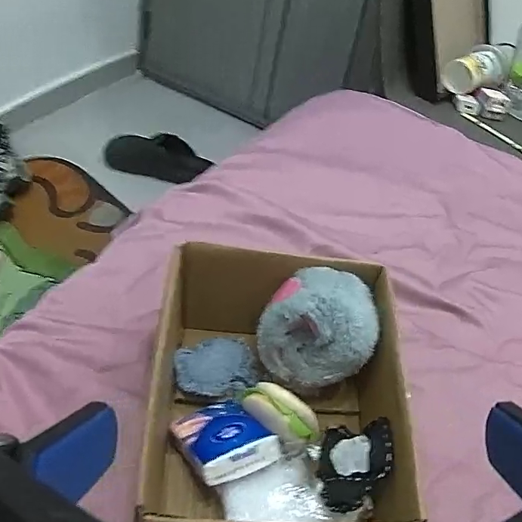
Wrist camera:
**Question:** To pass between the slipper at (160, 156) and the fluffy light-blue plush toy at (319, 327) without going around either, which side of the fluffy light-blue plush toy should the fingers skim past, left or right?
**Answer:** Left.

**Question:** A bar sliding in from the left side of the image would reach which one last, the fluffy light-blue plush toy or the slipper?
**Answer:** The fluffy light-blue plush toy.

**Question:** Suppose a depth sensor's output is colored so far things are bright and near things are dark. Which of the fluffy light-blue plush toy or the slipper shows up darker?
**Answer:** The fluffy light-blue plush toy.

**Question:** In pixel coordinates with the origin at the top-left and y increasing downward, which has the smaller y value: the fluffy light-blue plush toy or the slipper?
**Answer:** The slipper.

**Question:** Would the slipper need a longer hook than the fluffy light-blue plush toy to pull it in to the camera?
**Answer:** Yes.

